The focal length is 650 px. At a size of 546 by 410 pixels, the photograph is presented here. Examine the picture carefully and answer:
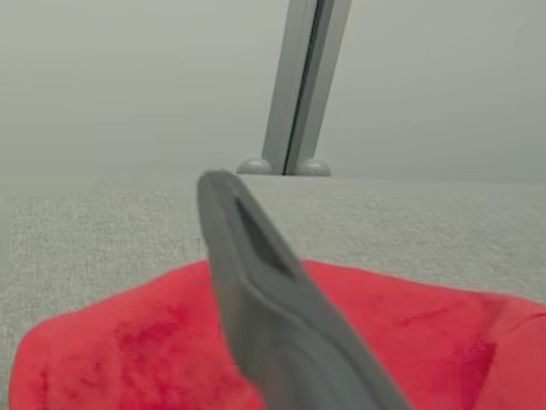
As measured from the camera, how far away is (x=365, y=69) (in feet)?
2.567

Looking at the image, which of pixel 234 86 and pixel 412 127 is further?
pixel 412 127

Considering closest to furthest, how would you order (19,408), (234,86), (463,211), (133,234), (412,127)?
(19,408) < (133,234) < (463,211) < (234,86) < (412,127)

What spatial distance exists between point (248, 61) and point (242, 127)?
0.082m

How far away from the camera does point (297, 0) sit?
0.719 meters

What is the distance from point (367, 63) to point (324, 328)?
28.61 inches

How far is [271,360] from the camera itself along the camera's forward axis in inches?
3.25

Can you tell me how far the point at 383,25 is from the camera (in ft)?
2.491

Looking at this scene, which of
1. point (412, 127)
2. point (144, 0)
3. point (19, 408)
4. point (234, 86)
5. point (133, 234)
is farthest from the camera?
point (412, 127)

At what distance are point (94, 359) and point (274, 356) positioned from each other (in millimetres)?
163

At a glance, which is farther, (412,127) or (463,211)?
(412,127)

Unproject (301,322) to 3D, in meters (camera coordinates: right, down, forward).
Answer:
(0.003, 0.014, 0.082)

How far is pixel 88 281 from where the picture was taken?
0.331m

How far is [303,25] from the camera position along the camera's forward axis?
2.415 ft

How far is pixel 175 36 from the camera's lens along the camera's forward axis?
70.1cm

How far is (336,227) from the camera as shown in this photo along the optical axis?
0.428 m

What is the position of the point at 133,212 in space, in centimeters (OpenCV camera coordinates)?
(-8.8, 0.6, 40.8)

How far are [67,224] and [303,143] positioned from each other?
1.563 ft

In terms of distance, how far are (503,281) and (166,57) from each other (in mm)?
442

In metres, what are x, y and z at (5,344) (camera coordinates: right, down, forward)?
(-0.119, 0.065, 0.280)

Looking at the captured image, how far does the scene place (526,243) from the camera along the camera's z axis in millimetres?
448

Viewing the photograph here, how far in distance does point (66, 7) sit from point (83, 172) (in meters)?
0.204

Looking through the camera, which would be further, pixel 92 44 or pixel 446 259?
pixel 92 44
